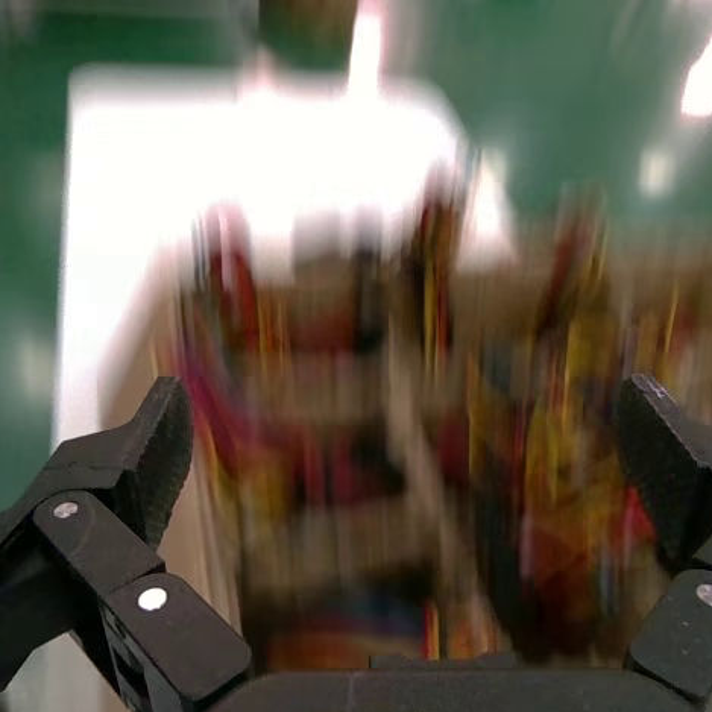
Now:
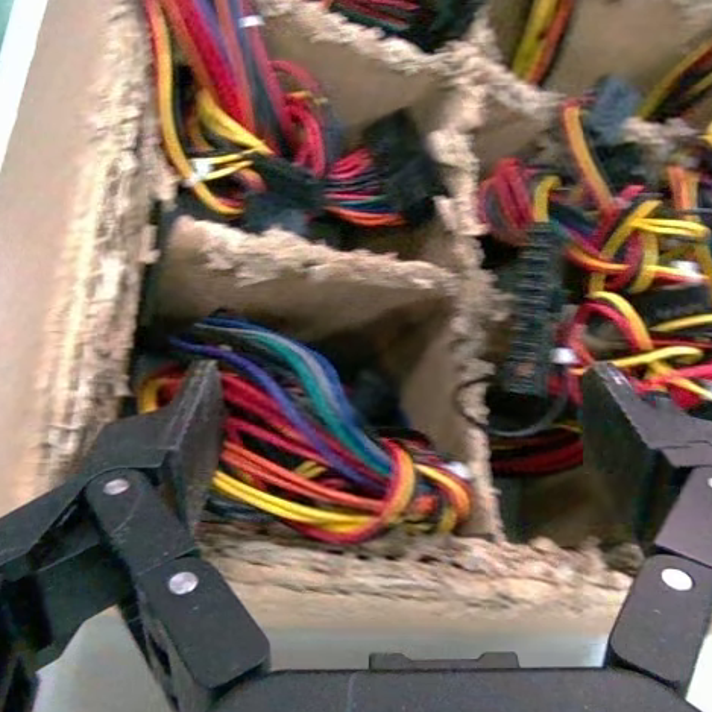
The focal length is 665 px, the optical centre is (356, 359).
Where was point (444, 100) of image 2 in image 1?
[382, 335]
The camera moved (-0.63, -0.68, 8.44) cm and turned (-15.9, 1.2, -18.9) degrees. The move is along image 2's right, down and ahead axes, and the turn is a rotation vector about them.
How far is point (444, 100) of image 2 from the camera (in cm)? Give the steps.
In image 1: (382, 335)
Lens distortion: small
Corrected for the turn = (382, 335) rotated by (15.9, -1.2, 18.9) degrees = (407, 155)
Shift in y = 155 - 100 = 55 px
Pixels from centre = 155 - 359 = -204 px
Depth = (focal length · move down - pixels from centre · move ahead) / shift = (665 · (-0.68) - (-204) · 8.44) / 55 = (-452.2 - (-1721.76)) / 55 = 1269.56 / 55 = 23.1 cm
